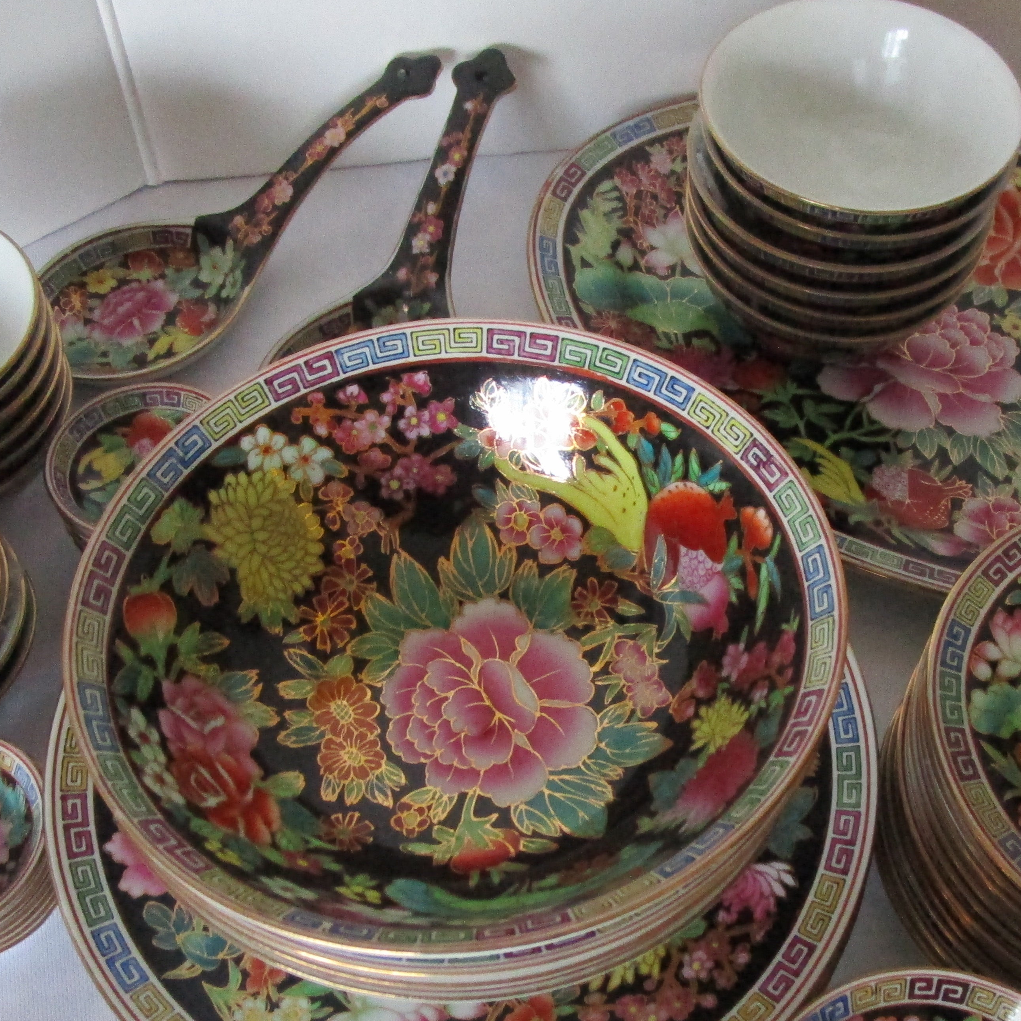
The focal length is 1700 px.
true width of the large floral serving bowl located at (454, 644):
9.5 inches
